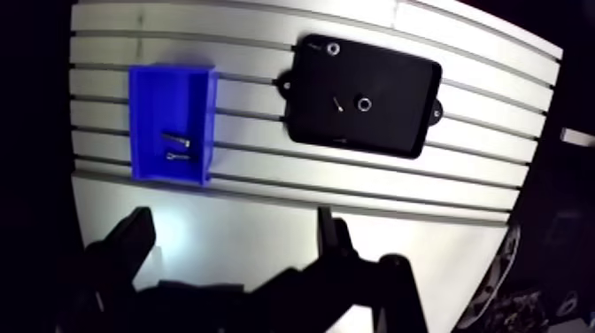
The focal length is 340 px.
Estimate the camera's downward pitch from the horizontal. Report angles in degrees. 68
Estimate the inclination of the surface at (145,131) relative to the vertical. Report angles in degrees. 1
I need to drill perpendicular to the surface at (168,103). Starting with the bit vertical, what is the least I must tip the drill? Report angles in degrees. 5
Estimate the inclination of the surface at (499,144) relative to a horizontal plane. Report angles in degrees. 0
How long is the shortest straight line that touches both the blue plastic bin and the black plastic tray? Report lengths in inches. 3.1
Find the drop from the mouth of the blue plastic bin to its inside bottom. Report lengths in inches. 2.8
